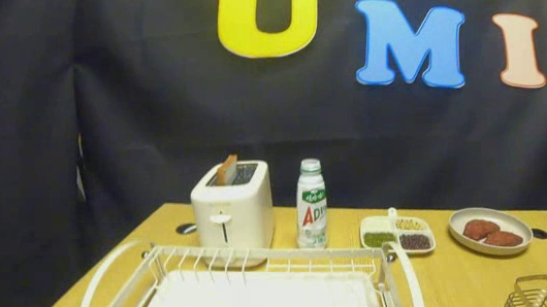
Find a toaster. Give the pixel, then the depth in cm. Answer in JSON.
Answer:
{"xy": [231, 206], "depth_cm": 52.8}

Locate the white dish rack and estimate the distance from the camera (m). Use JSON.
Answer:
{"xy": [259, 306], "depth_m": 0.465}

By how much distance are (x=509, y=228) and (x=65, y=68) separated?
1334mm

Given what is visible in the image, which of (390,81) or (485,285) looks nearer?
(485,285)

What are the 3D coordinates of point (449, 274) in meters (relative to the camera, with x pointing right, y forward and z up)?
(0.334, 0.542, -0.258)

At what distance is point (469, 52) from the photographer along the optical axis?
82.2 centimetres

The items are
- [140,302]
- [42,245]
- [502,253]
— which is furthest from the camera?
[42,245]

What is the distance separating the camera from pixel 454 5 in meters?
0.80

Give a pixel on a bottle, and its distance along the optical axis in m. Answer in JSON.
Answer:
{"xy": [311, 204], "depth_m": 0.591}

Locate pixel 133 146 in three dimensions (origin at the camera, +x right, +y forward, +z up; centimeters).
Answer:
(-41.2, 94.2, 3.7)

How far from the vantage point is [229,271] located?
55.9 cm

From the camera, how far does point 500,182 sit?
0.87m

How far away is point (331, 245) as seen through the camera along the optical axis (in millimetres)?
688

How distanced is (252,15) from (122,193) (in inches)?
27.32

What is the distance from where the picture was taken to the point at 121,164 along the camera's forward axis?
936 mm

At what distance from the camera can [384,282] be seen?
19.05 inches

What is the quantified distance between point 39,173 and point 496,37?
1378mm

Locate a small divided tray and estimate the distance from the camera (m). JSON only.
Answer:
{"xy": [396, 234], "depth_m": 0.699}

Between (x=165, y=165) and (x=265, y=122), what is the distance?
322 millimetres

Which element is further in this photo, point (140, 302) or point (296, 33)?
point (296, 33)

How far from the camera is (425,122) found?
0.89 metres
